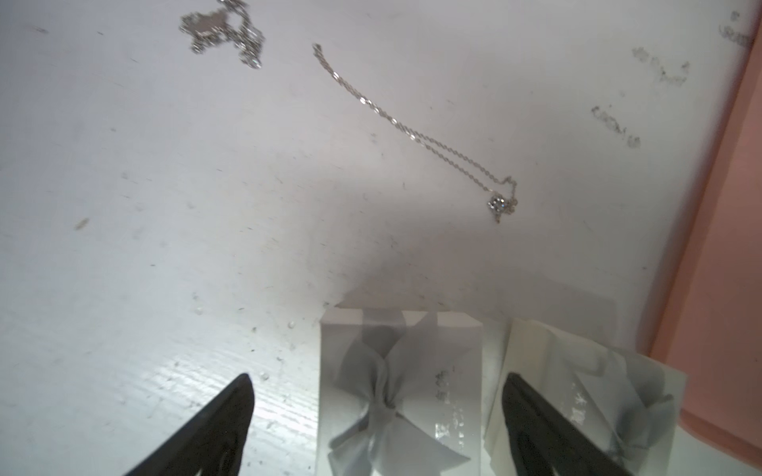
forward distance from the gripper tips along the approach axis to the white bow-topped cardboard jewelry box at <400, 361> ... 2 cm
